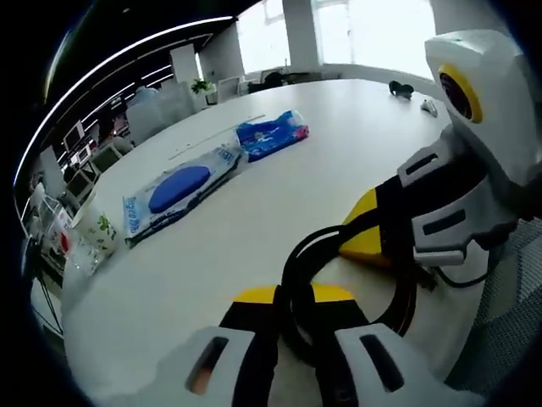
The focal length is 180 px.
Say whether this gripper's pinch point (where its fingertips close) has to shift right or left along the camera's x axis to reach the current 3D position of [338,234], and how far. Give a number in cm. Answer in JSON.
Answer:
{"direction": "right", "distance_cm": 4.5}

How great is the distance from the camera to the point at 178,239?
177 mm

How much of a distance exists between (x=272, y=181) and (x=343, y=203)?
95mm

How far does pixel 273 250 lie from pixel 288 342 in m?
0.080

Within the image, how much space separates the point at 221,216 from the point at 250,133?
17.1 centimetres

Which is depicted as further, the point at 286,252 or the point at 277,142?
the point at 277,142

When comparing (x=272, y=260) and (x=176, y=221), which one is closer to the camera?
(x=272, y=260)

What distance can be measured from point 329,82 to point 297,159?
1161 mm

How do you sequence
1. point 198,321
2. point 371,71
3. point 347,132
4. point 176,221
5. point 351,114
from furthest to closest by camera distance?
point 371,71 → point 351,114 → point 347,132 → point 176,221 → point 198,321

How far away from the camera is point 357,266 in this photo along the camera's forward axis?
13.3 centimetres

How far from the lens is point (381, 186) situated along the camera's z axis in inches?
4.81

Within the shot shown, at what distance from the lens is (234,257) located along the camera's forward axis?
6.11 inches

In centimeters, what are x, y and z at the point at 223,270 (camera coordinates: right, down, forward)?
(-5.6, 5.4, 14.6)

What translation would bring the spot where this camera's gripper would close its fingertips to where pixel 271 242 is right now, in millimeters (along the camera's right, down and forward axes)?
(-12, -21, 38)

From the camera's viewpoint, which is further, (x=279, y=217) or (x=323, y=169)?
(x=323, y=169)

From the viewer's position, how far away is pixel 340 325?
0.204 feet

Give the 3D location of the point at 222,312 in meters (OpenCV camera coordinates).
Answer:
(-0.052, 0.081, 0.118)

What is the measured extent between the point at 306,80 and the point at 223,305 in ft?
8.984

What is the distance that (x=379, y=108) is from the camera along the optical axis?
1.513 ft

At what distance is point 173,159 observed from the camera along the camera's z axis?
0.352 meters

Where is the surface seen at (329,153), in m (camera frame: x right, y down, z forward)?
(0.064, -0.087, 0.264)

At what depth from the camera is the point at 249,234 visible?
0.172m

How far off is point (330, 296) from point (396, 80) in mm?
2488

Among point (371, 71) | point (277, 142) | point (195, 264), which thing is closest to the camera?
point (195, 264)

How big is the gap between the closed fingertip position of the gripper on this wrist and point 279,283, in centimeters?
1.3

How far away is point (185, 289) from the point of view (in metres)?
0.134

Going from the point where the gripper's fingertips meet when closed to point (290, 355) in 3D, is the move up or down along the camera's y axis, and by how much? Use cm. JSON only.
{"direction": "down", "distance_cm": 4.9}
